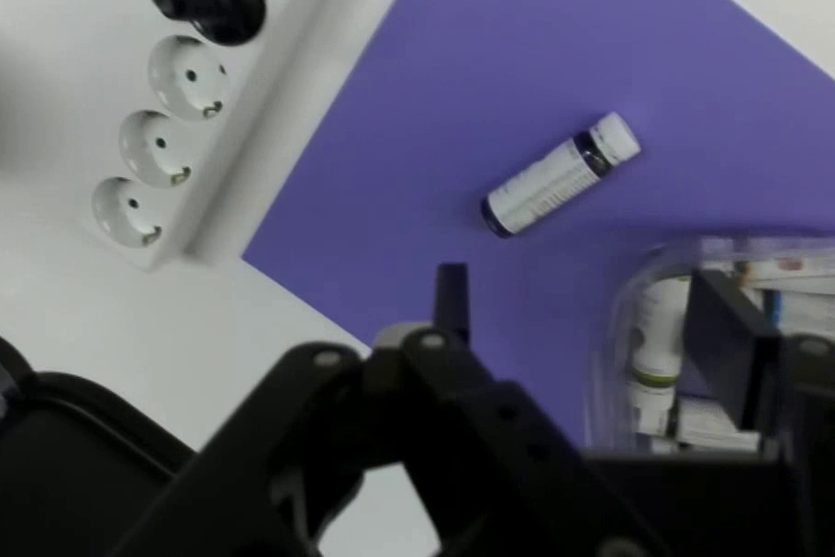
Gust hitting the vial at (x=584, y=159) on its centre-facing side: would it move right or left in the photo?
Right.
If the image were rotated a full 360 degrees, which side would the vial be on, left or right?
Right.
